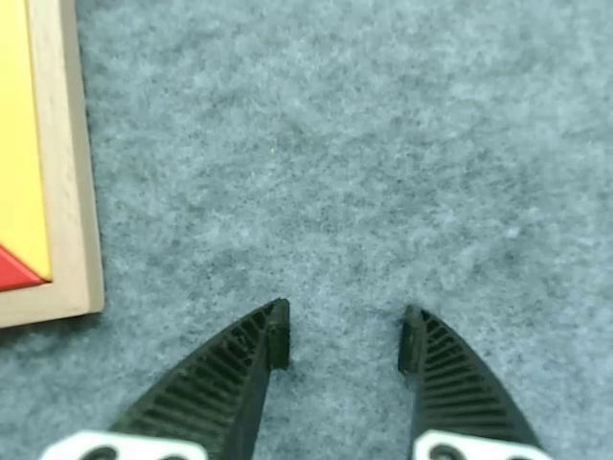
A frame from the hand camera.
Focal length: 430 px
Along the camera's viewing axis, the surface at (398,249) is 12.3 centimetres out.
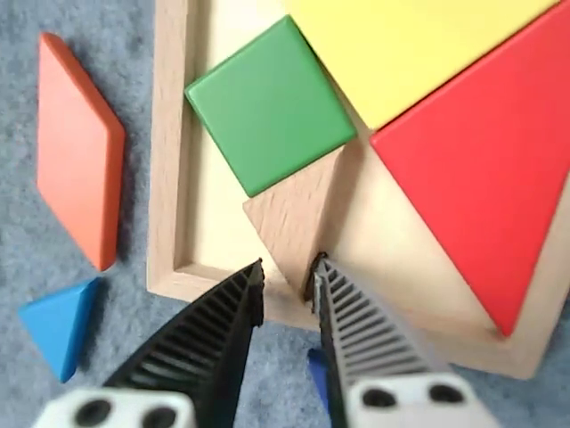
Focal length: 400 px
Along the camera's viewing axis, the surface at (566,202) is 10.0 centimetres out.
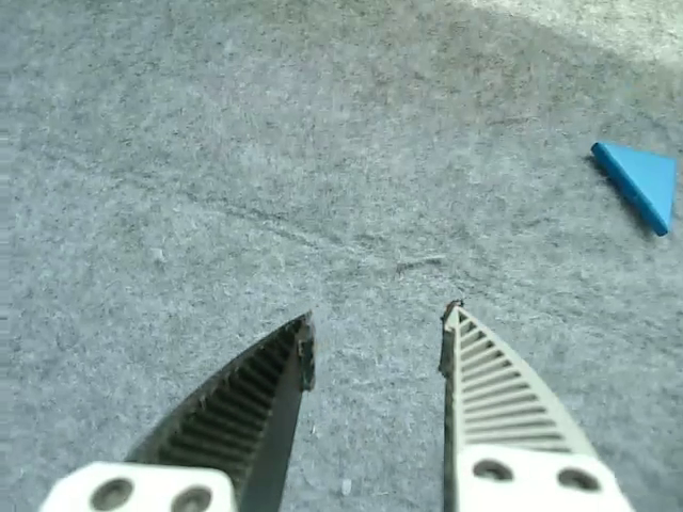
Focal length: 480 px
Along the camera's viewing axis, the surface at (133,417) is 21.0 centimetres out.
